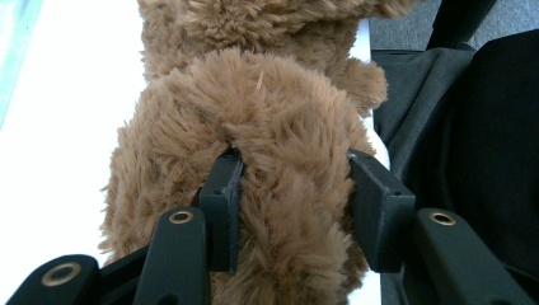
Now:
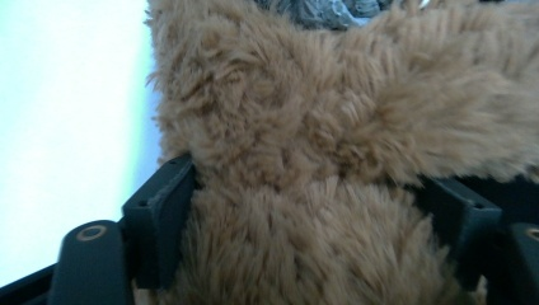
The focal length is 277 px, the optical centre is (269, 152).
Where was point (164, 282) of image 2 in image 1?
on the gripper
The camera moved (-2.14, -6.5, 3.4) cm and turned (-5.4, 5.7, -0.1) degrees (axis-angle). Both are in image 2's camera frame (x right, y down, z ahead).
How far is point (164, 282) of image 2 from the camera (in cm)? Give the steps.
In image 1: it moves with the camera, so can't triangulate
Depth by eye ≈ 7.1 cm
